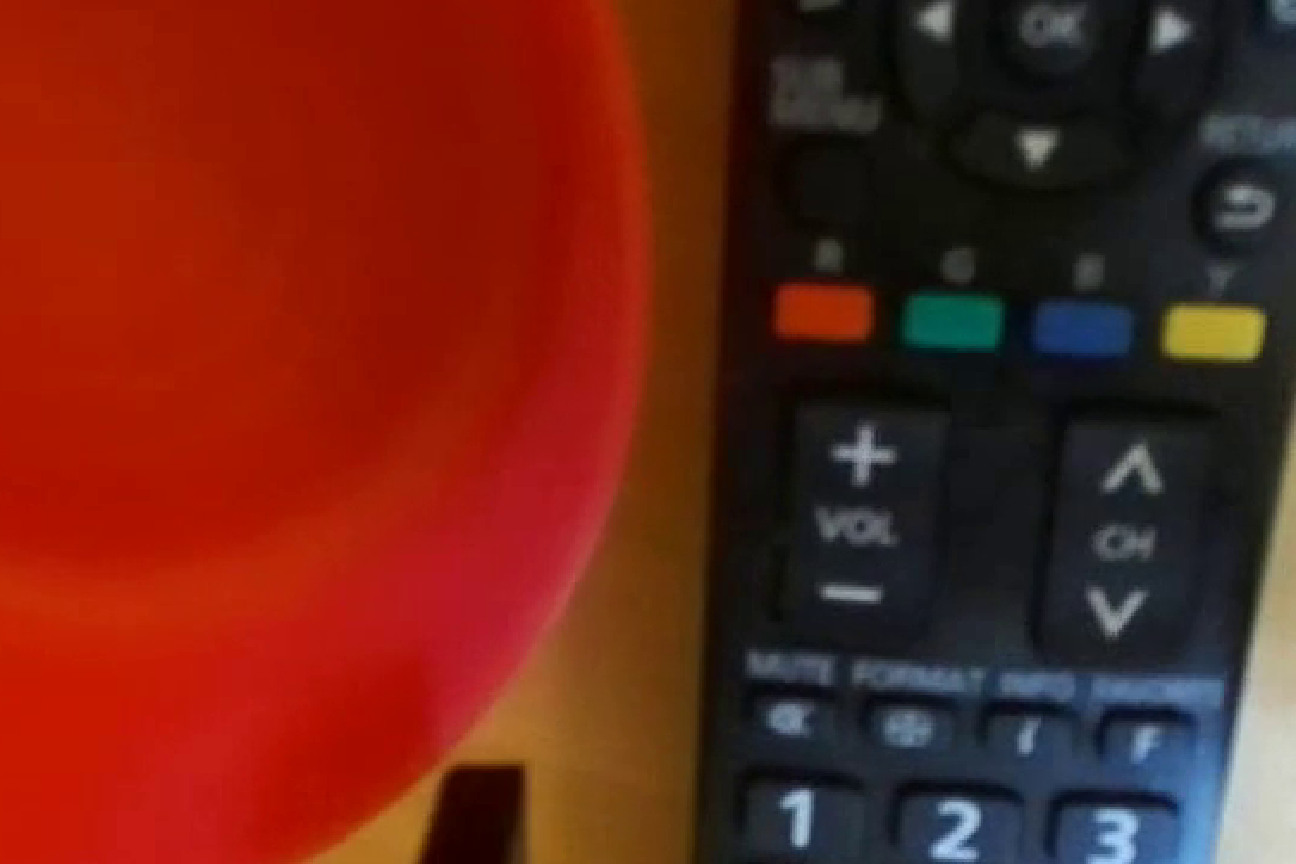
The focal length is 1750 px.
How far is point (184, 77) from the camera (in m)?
0.163
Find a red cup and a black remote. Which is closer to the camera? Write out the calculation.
Red cup: pixel (77, 309), depth ~ 17.3 cm
Black remote: pixel (1008, 375), depth ~ 14.7 cm
Depths: 14.7 < 17.3
Closer: black remote
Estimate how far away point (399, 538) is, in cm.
17.2
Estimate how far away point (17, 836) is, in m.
0.157
